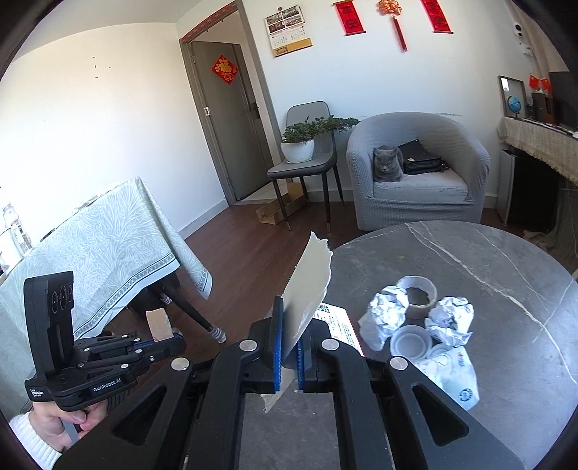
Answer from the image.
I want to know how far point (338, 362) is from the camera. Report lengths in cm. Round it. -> 7
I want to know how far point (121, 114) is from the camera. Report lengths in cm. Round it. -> 123
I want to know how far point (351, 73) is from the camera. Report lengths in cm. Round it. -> 115
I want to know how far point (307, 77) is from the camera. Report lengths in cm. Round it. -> 130
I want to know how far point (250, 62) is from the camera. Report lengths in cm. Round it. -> 211
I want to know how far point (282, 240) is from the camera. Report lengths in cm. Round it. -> 147
